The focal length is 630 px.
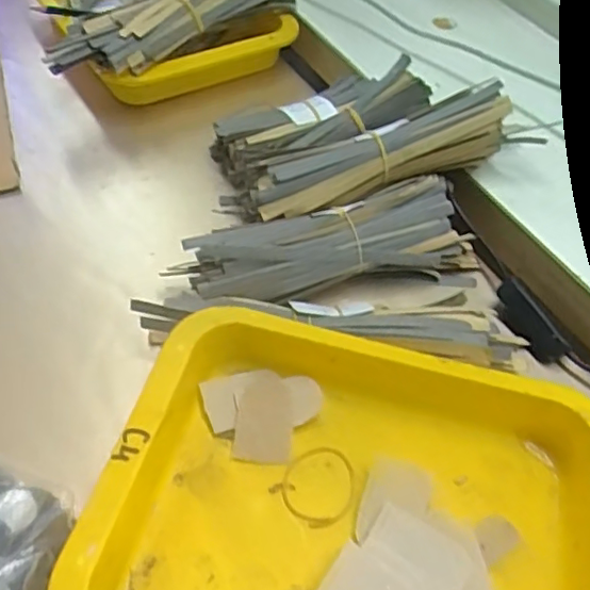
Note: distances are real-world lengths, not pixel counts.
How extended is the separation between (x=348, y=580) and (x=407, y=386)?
118mm

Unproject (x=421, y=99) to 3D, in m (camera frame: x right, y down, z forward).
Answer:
(0.099, -0.153, 0.493)

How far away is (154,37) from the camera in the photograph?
520mm

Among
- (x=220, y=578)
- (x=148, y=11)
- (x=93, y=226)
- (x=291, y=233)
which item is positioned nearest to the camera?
(x=220, y=578)

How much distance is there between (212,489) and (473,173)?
295mm

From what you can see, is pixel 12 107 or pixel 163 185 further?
pixel 12 107

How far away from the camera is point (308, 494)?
0.347 metres

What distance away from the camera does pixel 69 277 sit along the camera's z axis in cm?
44.1

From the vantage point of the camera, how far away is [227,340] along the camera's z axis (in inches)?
14.74

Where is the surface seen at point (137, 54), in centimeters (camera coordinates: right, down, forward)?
(-12.8, -19.6, 51.3)

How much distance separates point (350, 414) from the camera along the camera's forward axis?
378 millimetres

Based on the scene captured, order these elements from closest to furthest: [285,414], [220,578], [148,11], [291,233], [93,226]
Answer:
[220,578], [285,414], [291,233], [93,226], [148,11]

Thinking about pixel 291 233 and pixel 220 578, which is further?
pixel 291 233

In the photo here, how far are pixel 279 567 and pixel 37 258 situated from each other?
27.7 cm

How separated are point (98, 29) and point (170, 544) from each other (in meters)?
0.414

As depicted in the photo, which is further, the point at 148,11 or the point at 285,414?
the point at 148,11

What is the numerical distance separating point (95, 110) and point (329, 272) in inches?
11.36

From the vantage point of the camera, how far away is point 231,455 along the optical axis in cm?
35.9

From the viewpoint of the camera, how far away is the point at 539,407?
35.6 centimetres

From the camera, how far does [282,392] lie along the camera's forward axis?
1.238 feet

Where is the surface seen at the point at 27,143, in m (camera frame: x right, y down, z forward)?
(-0.226, -0.128, 0.530)

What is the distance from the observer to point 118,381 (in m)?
0.382

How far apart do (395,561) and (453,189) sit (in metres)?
0.275
